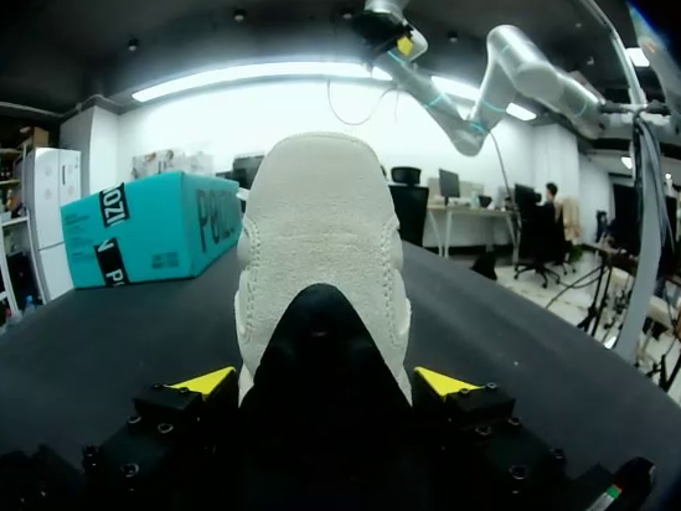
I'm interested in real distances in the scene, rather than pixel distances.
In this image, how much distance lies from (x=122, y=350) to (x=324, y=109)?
3.444 m

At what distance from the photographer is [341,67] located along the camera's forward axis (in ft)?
8.301

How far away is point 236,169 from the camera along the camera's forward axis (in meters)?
2.597

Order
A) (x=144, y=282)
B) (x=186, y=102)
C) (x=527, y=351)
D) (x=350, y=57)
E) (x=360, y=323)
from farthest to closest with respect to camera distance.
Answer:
(x=186, y=102), (x=350, y=57), (x=144, y=282), (x=527, y=351), (x=360, y=323)

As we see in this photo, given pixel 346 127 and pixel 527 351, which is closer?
pixel 527 351

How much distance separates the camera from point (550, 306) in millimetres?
1839

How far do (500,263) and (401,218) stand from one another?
2.020 metres

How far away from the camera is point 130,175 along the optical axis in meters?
2.654

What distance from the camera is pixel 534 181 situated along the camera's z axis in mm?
3750

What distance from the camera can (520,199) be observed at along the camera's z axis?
10.113ft

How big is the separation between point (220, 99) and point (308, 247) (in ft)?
11.986

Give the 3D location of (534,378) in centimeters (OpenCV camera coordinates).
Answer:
(12.4, 7.4, 11.8)

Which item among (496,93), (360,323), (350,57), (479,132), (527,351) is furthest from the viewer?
(350,57)

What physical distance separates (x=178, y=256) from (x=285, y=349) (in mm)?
332

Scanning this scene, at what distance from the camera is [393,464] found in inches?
3.05

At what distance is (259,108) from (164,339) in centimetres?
340.7

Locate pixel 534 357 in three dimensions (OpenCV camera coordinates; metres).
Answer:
(0.140, 0.069, 0.139)

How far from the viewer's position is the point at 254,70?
2359mm

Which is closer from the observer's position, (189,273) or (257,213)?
(257,213)

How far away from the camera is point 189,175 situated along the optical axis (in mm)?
328

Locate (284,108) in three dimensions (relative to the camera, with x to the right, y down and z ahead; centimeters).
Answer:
(-67.2, -187.7, 289.5)

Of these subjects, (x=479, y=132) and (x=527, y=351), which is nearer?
(x=527, y=351)

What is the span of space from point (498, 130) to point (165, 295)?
4811 mm
